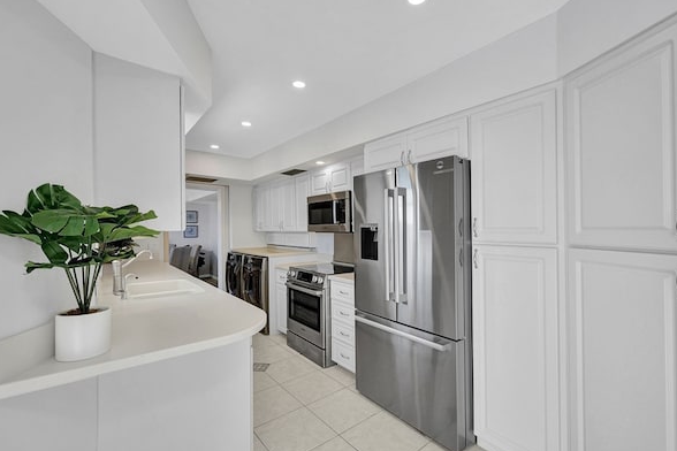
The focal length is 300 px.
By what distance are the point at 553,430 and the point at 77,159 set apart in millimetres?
2411

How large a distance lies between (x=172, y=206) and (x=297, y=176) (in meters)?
2.63

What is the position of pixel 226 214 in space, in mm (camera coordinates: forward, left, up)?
(4855, 1816, 170)

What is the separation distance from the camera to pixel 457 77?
185cm

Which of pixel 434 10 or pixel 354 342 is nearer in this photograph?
pixel 434 10

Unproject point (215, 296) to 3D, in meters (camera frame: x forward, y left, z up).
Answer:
(1.79, 0.73, -0.43)

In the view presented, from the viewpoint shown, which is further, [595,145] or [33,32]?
[595,145]

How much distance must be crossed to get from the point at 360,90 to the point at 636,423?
7.83 feet

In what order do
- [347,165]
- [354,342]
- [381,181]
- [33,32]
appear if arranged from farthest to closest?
[347,165] > [354,342] > [381,181] > [33,32]

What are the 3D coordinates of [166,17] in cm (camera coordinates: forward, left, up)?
(118, 67, 80)

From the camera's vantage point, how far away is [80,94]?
1118 mm

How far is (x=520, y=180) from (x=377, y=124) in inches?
47.5

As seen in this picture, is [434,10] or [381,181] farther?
[381,181]

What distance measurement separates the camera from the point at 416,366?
76.5 inches

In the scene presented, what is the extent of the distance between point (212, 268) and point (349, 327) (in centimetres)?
588

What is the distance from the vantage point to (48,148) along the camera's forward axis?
38.2 inches

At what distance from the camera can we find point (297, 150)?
342 centimetres

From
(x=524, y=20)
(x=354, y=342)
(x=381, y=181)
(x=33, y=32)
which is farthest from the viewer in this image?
(x=354, y=342)

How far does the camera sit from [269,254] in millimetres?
4001

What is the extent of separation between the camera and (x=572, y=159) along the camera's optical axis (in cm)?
139

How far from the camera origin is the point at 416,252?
1.92 metres

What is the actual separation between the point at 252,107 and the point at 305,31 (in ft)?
3.84

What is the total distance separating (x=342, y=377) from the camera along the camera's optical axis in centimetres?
270
